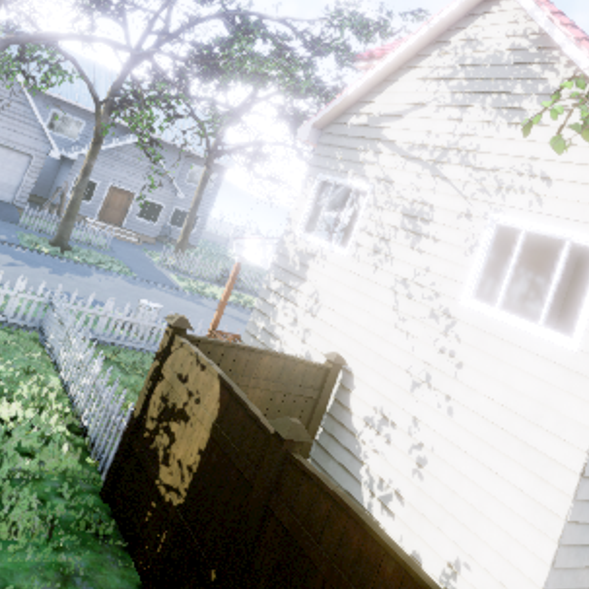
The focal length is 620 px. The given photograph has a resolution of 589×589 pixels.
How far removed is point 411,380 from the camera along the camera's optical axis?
935 centimetres

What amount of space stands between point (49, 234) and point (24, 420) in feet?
68.7

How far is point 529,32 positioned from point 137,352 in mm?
11848

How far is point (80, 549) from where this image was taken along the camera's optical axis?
26.6ft

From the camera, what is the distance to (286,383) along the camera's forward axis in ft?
33.4

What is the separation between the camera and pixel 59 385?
1257cm

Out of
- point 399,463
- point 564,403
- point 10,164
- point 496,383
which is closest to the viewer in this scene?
point 564,403

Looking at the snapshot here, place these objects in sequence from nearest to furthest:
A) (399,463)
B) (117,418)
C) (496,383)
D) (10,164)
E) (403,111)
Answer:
(496,383), (399,463), (117,418), (403,111), (10,164)

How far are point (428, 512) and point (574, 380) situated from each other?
2.71 metres

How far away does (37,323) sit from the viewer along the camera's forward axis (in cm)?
1526

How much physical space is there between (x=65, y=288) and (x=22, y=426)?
11555 mm

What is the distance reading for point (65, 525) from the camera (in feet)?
27.7

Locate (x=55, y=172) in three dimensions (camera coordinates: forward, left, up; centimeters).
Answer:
(3817, 1396, 758)

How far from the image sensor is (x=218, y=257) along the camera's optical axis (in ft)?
149

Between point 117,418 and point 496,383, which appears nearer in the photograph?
point 496,383

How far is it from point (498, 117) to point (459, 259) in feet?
7.49

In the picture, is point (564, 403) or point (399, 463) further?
point (399, 463)

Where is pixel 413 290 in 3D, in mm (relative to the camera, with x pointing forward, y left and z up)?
(9728, -1896, 110)

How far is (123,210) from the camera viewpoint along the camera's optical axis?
3778cm

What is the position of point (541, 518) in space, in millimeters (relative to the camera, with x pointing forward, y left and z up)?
(7215, -2799, -2431)

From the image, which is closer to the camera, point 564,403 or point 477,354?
point 564,403

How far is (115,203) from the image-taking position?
3743 centimetres

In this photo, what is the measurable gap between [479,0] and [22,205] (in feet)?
85.2
